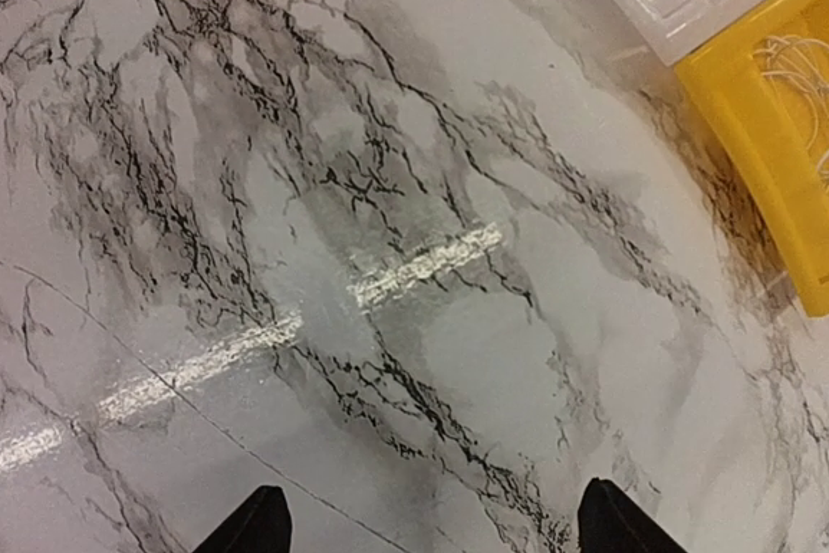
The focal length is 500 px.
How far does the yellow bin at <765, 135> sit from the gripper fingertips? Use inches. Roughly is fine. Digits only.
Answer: 7
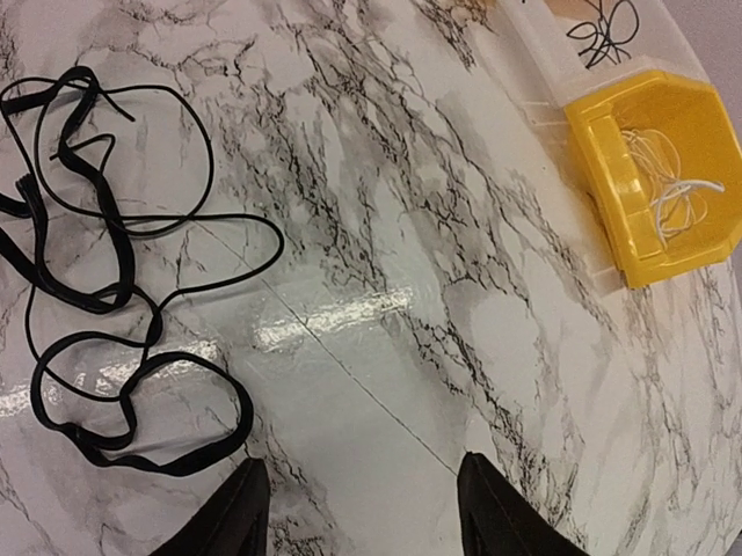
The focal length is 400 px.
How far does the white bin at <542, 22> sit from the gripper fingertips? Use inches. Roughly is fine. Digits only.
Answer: 11
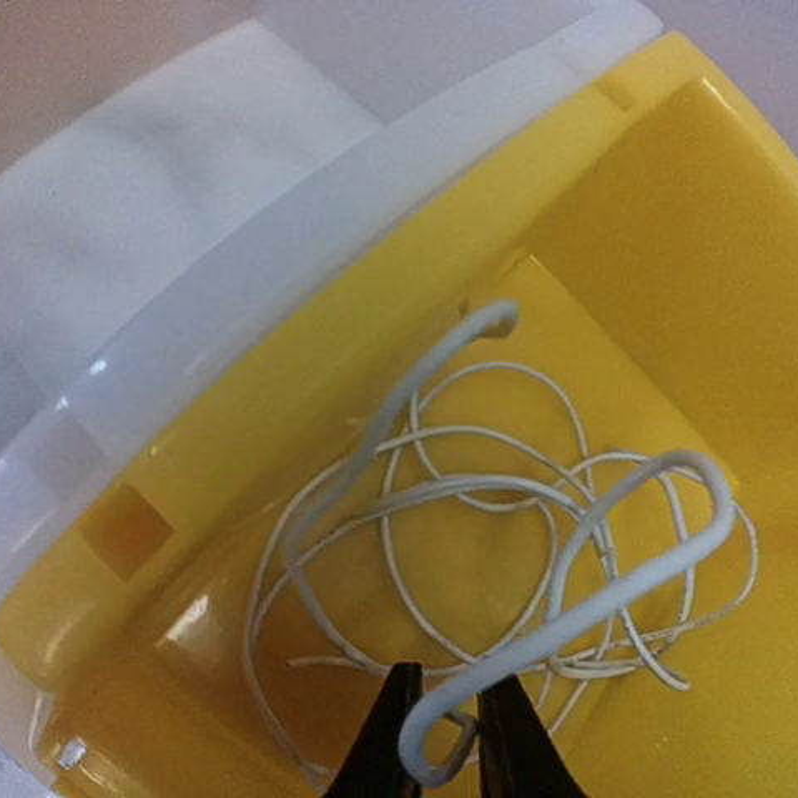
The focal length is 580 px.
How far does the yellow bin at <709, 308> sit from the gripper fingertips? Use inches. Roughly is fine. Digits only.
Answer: 4
